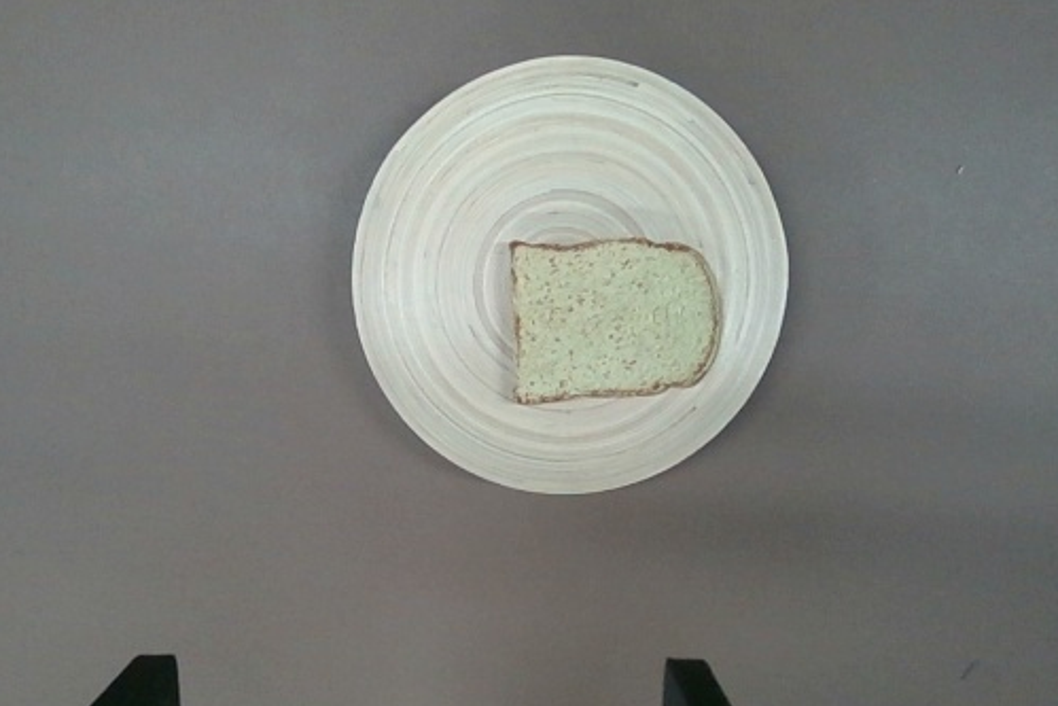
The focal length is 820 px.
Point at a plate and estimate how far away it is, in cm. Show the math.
Location: (558, 149)
Edges: (353, 275), (787, 275)
Size in the image = 787 − 353 = 434 px
True size ≈ 30.4 cm
Depth = focal length × true size ÷ size in the image = 820 × 30.4 ÷ 434 = 57.4 cm
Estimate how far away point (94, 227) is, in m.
0.630
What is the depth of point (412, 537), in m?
0.651
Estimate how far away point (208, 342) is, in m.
0.638
